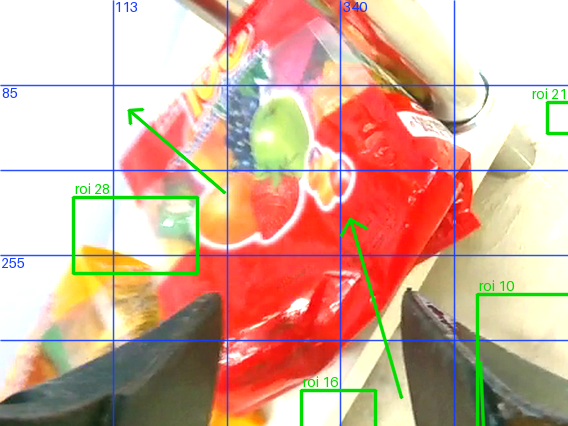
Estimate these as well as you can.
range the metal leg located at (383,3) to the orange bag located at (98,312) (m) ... 0.195
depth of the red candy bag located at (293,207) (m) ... 0.192
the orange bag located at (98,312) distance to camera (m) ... 0.256
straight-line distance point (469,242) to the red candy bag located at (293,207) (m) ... 0.122
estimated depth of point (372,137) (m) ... 0.170
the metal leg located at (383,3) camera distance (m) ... 0.158
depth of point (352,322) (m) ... 0.175
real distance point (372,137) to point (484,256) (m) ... 0.124
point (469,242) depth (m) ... 0.265
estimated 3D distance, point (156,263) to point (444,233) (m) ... 0.132
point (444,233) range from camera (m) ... 0.185
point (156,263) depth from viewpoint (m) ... 0.239
